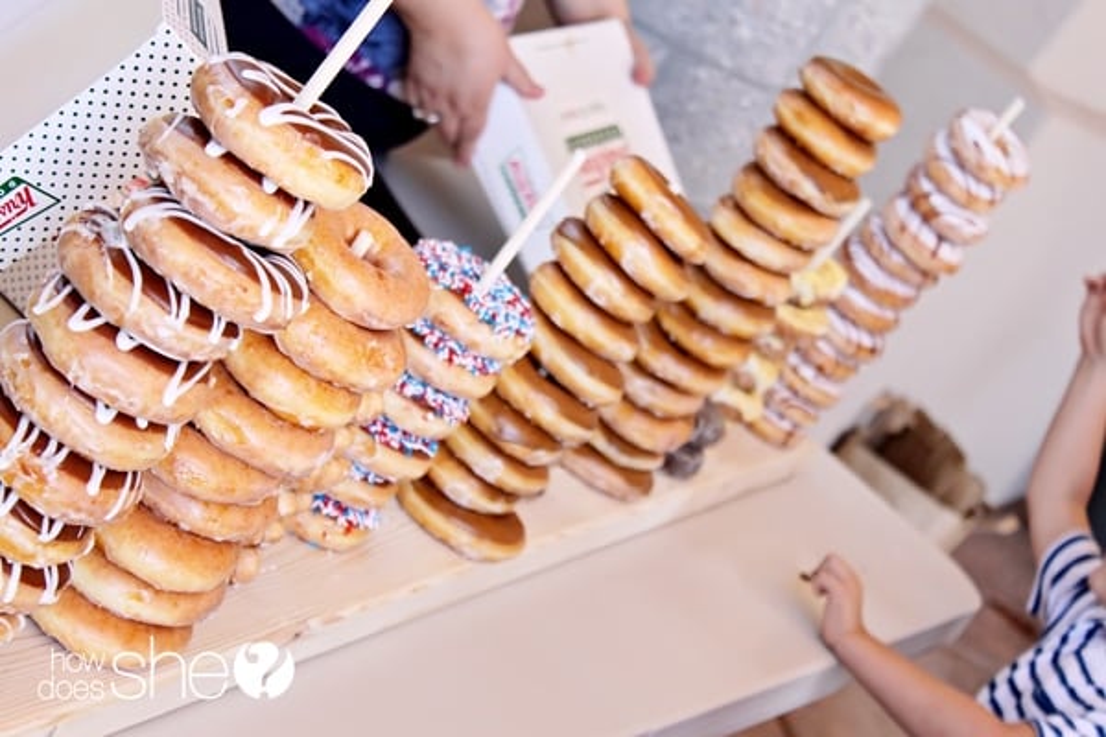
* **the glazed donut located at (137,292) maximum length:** 8.8 centimeters.
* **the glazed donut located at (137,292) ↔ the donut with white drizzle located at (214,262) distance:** 3.5 centimeters.
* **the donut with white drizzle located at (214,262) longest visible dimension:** 8.8 centimeters.
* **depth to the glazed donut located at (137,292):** 80.9 centimeters.
